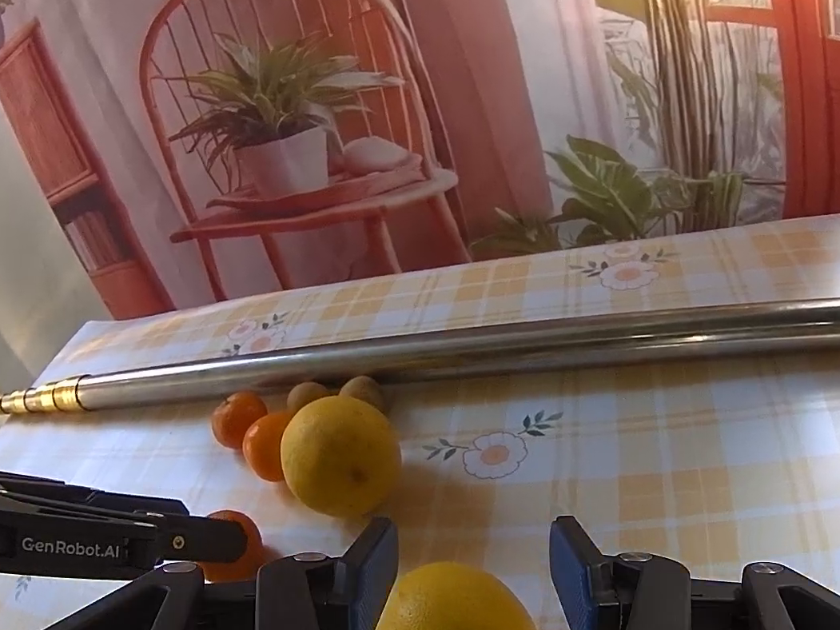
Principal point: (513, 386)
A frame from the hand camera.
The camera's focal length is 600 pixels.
Input: Find the big yellow lemon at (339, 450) in the camera frame (x right, y down, z forward) and report its coordinates in centimetres.
Output: -5.8, 2.6, 24.6
